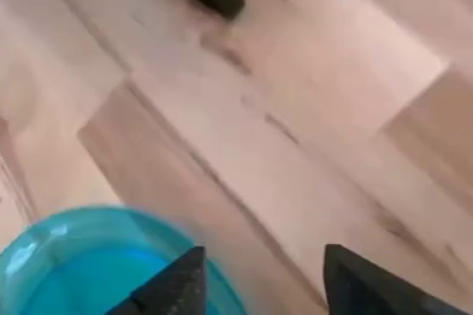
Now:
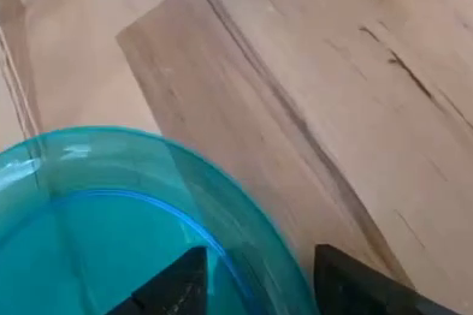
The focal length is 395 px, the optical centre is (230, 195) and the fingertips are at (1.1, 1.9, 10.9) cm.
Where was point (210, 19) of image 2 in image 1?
[139, 110]
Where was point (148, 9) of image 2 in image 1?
[95, 110]
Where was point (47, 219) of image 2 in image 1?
[55, 280]
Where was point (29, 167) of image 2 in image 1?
[34, 249]
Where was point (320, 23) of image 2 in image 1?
[215, 99]
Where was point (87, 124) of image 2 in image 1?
[70, 205]
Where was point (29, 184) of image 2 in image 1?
[37, 260]
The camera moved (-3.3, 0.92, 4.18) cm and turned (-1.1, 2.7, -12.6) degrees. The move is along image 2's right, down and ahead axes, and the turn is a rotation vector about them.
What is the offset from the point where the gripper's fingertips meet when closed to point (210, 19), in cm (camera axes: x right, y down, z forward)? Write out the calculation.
In image 1: (139, 110)
Lens distortion: small
With the camera's turn undone = (139, 110) rotated by (1.1, -2.7, 12.6) degrees = (141, 81)
Parallax in x = 141 - 210 = -69 px
Pixels from centre = 141 - 230 = -89 px
Depth = (focal length × move right - pixels from centre × move ahead) / parallax = (395 × (-3.3) - (-89) × 4.18) / (-69) = (-1303.5 - (-372.02)) / (-69) = -931.48 / (-69) = 13.5 cm
Right of the camera = (x - centre x) × depth / focal length = (210 - 230) × 13.5 / 395 = -0.7 cm
Down from the camera = (y - centre y) × depth / focal length = (19 - 195) × 13.5 / 395 = -6.0 cm
Offset = (right, down, depth) - fingertips = (-0.7, -6.0, 13.5) - (1.1, 1.9, 10.9) = (-1.8, -7.9, 2.6) cm
Would closing now pinch that exact spot? no
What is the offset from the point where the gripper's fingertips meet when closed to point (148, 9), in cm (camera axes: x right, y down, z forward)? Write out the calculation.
In image 1: (95, 110)
Lens distortion: small
With the camera's turn undone = (95, 110) rotated by (1.1, -2.7, 12.6) degrees = (97, 71)
Parallax in y = 71 - 9 = 62 px
Pixels from centre = 71 - 195 = -124 px
Depth = (focal length × move down - pixels from centre × move ahead) / parallax = (395 × 0.92 - (-124) × 4.18) / 62 = (363.4 - (-518.32)) / 62 = 881.72 / 62 = 14.2 cm
Right of the camera = (x - centre x) × depth / focal length = (148 - 230) × 14.2 / 395 = -2.9 cm
Down from the camera = (y - centre y) × depth / focal length = (9 - 195) × 14.2 / 395 = -6.7 cm
Offset = (right, down, depth) - fingertips = (-2.9, -6.7, 14.2) - (1.1, 1.9, 10.9) = (-4.0, -8.6, 3.3) cm
Would closing now pinch that exact spot? no
